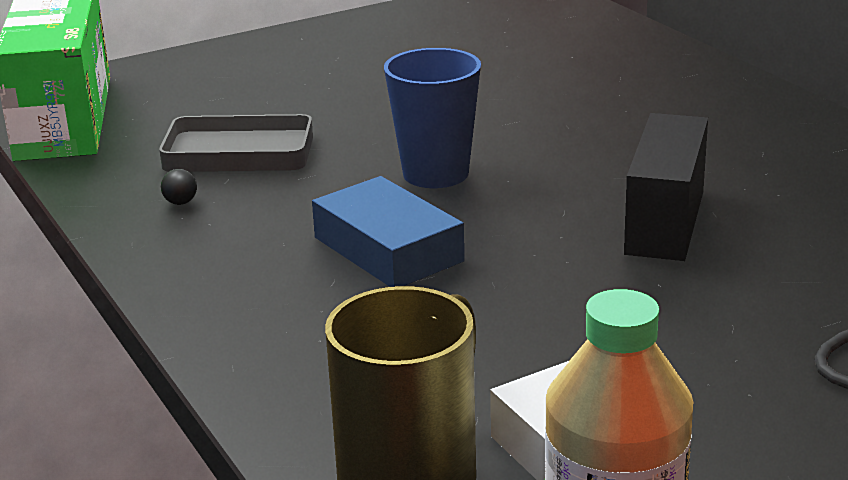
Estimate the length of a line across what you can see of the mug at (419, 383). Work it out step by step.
Physical span ≈ 7.0 cm
Edge pixels: (330, 383), (473, 383)
Span in the image = 473 − 330 = 143 px
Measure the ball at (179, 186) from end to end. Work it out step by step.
Physical span ≈ 2.5 cm
Edge pixels: (179, 169), (179, 204)
Span in the image = 204 − 169 = 35 px
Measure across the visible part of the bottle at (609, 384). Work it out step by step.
Physical span ≈ 5.7 cm
Edge pixels: (550, 384), (684, 384)
Span in the image = 684 − 550 = 134 px
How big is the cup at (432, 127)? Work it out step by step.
Physical span ≈ 10.4 cm
Edge pixels: (432, 48), (432, 187)
Span in the image = 187 − 48 = 139 px
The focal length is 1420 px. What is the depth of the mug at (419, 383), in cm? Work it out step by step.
Distance = focal length × physical span / span in the image = 1420 × 7.0 / 143 = 69.5 cm
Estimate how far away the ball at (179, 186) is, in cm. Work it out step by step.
Distance = focal length × physical span / span in the image = 1420 × 2.5 / 35 = 101.4 cm
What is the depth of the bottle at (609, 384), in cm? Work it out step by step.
Distance = focal length × physical span / span in the image = 1420 × 5.7 / 134 = 60.4 cm
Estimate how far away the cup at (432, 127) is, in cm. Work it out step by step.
Distance = focal length × physical span / span in the image = 1420 × 10.4 / 139 = 106.2 cm
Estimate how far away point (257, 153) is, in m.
1.073
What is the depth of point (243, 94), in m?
1.215
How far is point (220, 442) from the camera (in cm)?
77.6
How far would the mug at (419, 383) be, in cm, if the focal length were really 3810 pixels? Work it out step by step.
Distance = focal length × physical span / span in the image = 3810 × 7.0 / 143 = 186.5 cm
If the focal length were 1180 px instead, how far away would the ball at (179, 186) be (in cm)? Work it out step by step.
Distance = focal length × physical span / span in the image = 1180 × 2.5 / 35 = 84.3 cm
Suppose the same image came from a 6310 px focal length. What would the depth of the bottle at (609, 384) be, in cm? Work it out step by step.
Distance = focal length × physical span / span in the image = 6310 × 5.7 / 134 = 268.4 cm
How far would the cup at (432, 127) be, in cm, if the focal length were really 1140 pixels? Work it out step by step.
Distance = focal length × physical span / span in the image = 1140 × 10.4 / 139 = 85.3 cm
